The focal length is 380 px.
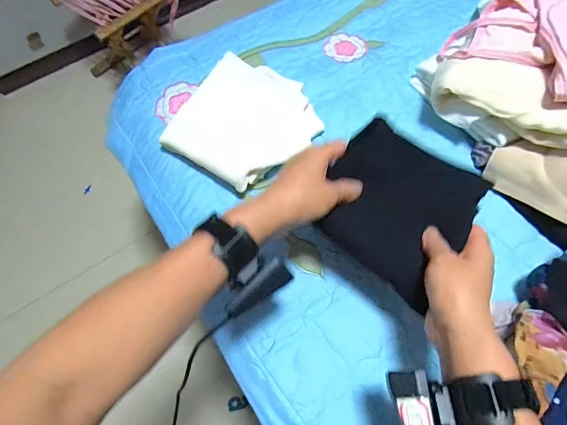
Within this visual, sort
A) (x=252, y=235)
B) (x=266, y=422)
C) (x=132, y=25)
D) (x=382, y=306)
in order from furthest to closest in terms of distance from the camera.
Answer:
1. (x=132, y=25)
2. (x=382, y=306)
3. (x=266, y=422)
4. (x=252, y=235)

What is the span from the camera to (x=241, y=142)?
53.0cm

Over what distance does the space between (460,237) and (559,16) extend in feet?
1.14

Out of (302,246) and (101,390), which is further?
(302,246)

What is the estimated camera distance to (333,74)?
631 millimetres

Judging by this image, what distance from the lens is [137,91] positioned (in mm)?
613

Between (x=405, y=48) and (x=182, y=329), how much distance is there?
1.941ft

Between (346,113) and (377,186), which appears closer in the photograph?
(377,186)

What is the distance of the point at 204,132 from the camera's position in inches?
21.17

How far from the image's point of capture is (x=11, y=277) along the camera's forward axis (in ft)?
4.50

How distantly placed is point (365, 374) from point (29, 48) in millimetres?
1416

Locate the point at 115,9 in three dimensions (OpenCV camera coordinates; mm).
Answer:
(-506, -607, 1144)

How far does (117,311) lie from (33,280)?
143.0cm

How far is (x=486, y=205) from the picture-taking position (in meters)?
0.51

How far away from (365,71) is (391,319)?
1.342 ft

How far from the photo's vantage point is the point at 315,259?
48.3 centimetres

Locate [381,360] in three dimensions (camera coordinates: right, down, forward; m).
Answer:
(0.110, 0.168, 0.421)

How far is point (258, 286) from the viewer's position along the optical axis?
351 mm

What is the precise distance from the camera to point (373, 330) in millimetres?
438

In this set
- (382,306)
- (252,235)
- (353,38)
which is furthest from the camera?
(353,38)

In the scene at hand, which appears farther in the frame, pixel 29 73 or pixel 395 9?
pixel 29 73

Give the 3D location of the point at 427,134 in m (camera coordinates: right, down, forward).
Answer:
(0.211, -0.113, 0.565)

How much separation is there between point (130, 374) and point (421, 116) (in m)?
0.52
